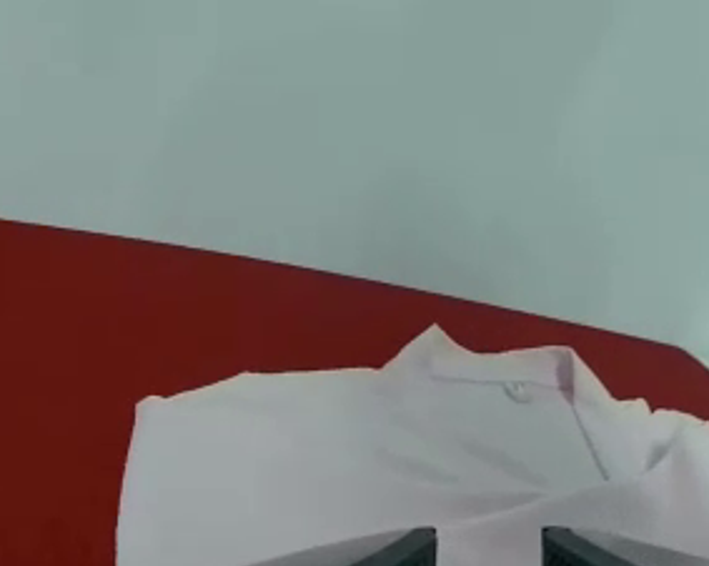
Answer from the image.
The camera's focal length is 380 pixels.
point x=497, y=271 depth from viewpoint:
458 millimeters
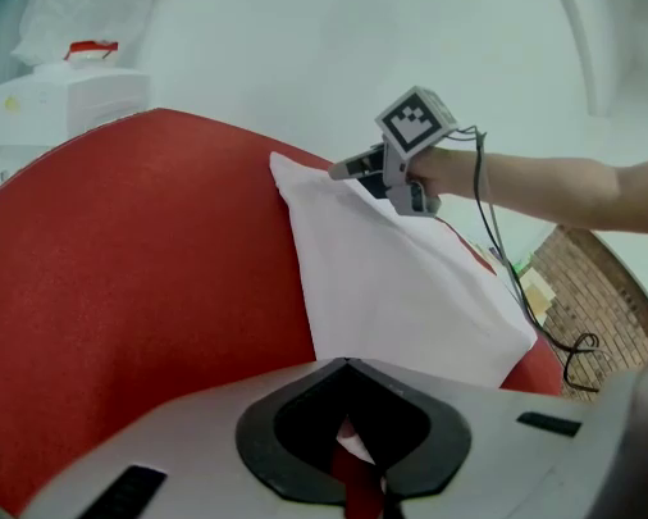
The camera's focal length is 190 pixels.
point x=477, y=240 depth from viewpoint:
1006 millimeters
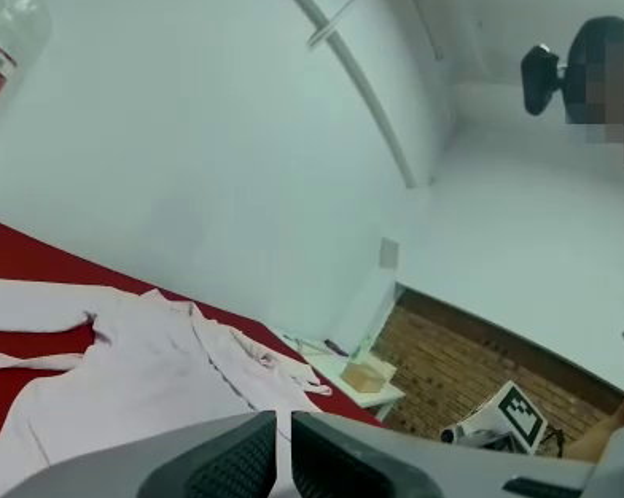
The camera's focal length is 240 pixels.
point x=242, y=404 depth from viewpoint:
373 millimeters
